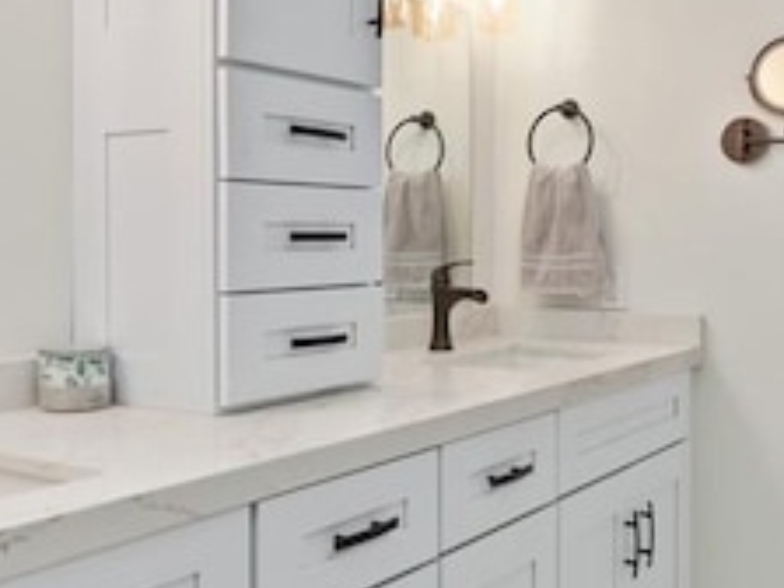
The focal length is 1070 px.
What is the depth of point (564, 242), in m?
2.704
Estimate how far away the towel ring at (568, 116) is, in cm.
276.8
